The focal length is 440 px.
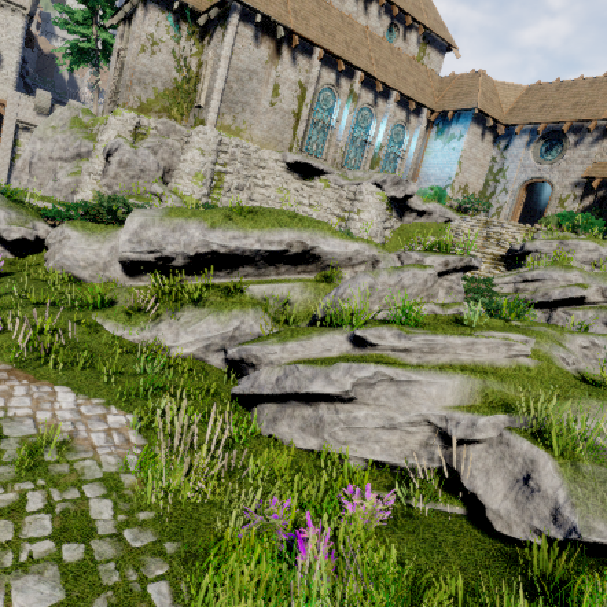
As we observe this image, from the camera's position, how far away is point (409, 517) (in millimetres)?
6184

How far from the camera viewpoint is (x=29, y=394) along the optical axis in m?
6.80

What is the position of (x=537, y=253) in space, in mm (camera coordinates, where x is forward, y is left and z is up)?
(17867, -9084, 2006)

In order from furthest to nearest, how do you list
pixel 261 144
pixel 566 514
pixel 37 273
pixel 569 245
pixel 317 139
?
pixel 317 139 > pixel 261 144 > pixel 569 245 > pixel 37 273 > pixel 566 514

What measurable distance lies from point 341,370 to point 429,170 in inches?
988

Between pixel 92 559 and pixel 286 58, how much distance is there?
23.1m

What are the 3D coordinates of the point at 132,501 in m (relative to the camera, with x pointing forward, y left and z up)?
(5.28, 2.08, -2.39)

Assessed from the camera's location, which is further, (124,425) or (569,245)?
(569,245)

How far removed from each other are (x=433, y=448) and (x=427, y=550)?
1.62 metres

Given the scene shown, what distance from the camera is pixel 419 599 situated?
475 cm

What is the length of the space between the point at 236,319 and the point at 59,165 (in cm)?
1954

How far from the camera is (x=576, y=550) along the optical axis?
199 inches

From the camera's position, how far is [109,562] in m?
4.30

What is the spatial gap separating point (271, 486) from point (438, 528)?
7.29ft

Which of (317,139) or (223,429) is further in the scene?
(317,139)

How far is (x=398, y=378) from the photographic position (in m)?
6.62

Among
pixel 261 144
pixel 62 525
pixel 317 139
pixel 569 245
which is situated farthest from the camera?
pixel 317 139

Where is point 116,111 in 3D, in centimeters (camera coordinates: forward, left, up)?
(2019, 907, 925)

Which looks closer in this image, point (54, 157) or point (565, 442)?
point (565, 442)

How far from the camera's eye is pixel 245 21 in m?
20.1

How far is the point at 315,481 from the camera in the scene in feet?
20.3

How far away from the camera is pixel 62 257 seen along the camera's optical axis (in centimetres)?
1195

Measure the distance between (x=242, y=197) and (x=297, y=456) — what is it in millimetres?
16617
